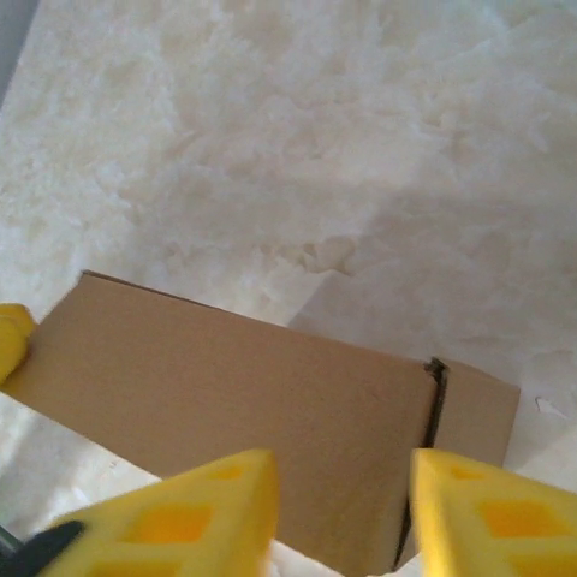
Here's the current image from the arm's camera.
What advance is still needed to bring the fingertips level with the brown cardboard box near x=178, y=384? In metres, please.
0.057

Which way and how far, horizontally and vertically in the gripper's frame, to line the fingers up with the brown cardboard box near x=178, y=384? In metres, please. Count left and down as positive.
[+0.054, +0.021]

